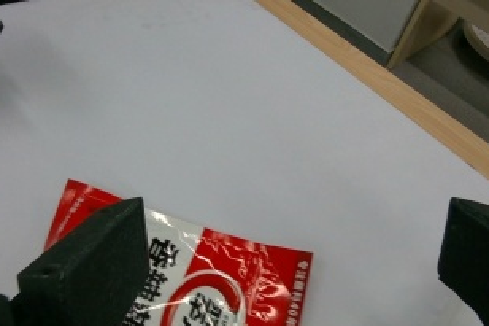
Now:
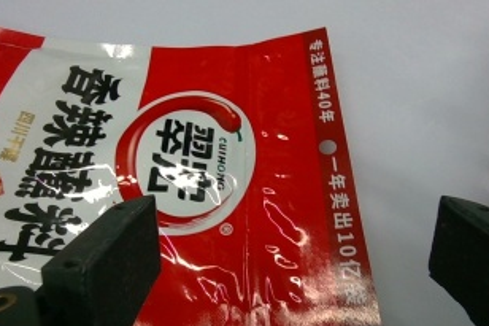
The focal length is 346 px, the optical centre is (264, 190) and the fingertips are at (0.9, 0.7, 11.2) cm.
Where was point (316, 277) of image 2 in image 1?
out of view
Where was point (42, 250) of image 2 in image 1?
out of view
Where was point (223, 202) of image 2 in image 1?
out of view
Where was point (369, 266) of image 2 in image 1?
out of view
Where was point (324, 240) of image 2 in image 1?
out of view
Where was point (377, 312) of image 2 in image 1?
out of view
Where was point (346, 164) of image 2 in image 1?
out of view
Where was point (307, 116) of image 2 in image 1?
[279, 318]
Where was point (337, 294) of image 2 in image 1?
out of view
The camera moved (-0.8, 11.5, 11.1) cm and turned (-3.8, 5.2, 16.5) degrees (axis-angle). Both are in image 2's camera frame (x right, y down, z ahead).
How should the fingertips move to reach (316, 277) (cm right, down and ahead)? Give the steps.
Same point in image 1: out of view, so can't triangulate
Depth by eye ≈ 13.0 cm
Right of the camera = (x - centre x) · depth / focal length = (316 - 264) · 13.0 / 346 = 2.0 cm
Down from the camera = (y - centre y) · depth / focal length = (277 - 190) · 13.0 / 346 = 3.3 cm
Offset = (right, down, depth) - fingertips = (2.0, 3.3, 13.0) - (0.9, 0.7, 11.2) = (1.1, 2.6, 1.8) cm
Would the fingertips close on that exact spot? no
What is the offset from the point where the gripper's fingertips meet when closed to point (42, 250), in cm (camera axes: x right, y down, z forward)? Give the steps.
Same point in image 1: out of view, so can't triangulate
Depth by eye ≈ 12.8 cm
Right of the camera = (x - centre x) · depth / focal length = (42 - 264) · 12.8 / 346 = -8.2 cm
Down from the camera = (y - centre y) · depth / focal length = (250 - 190) · 12.8 / 346 = 2.2 cm
Offset = (right, down, depth) - fingertips = (-8.2, 2.2, 12.8) - (0.9, 0.7, 11.2) = (-9.1, 1.5, 1.6) cm
Would the fingertips close on that exact spot? no
